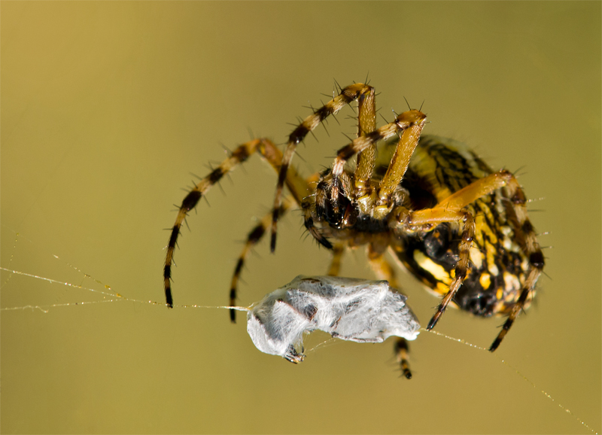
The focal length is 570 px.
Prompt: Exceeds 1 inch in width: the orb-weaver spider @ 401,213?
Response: No

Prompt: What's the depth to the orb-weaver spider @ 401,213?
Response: The depth is 1.2 inches.

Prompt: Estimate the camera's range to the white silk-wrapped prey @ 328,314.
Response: That's 1.1 inches.

